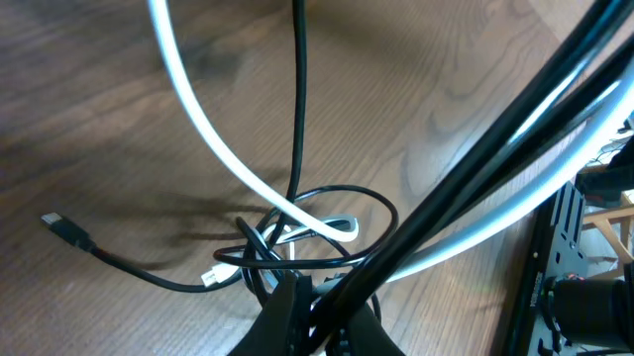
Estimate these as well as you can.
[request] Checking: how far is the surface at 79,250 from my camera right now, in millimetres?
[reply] Estimated at 189 mm.
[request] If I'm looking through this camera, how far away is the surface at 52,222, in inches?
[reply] It's roughly 7.3 in from the lens.
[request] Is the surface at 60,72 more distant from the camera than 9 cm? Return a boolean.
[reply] True
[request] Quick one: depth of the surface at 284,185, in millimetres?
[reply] It's 267 mm away.
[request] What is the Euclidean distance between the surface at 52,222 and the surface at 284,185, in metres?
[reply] Straight line: 0.153 m.
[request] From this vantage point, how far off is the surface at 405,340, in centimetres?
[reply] The surface at 405,340 sits about 27.9 cm away.
